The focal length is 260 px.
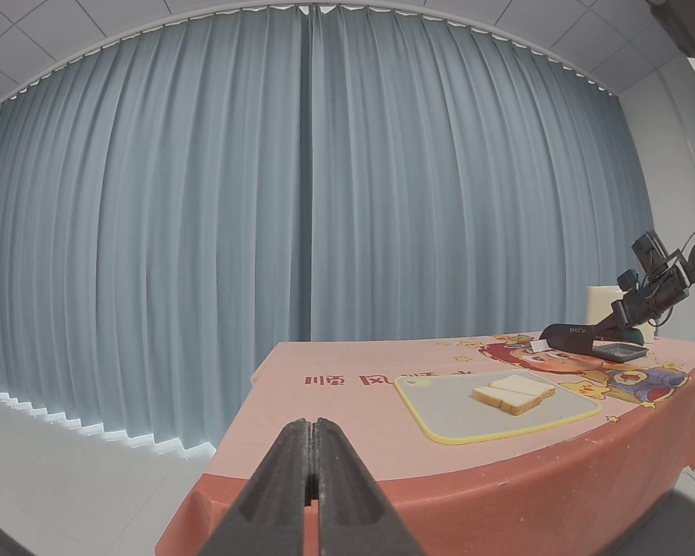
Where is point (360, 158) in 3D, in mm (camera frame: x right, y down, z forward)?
(77, -574, 1202)

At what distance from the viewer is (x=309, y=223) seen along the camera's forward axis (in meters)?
1.141

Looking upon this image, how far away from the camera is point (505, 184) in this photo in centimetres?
130.5

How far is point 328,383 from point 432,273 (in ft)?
3.095

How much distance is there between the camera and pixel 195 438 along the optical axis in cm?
102.0

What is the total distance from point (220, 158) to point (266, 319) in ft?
2.649

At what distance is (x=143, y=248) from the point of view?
1.023 m

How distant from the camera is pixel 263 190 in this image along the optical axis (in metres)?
1.116

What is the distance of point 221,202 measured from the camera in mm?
1088

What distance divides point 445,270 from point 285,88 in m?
1.218

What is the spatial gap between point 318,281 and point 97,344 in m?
1.245

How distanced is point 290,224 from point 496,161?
1.163 meters

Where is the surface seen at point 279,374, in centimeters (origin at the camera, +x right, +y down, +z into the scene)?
(-11.7, 17.2, 43.2)

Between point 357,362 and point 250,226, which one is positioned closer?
point 357,362

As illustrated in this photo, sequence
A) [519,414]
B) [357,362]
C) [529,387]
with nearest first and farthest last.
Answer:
[519,414] < [529,387] < [357,362]

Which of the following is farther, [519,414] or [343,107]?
[343,107]

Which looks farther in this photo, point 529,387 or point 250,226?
point 250,226

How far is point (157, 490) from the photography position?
738mm

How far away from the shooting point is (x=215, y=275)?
1070 millimetres

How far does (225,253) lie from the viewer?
1082 millimetres

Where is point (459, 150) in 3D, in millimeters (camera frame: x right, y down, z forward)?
(606, -664, 1275)

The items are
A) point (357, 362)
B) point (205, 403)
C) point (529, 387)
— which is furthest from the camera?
point (205, 403)

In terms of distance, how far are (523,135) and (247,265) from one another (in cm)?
173.4
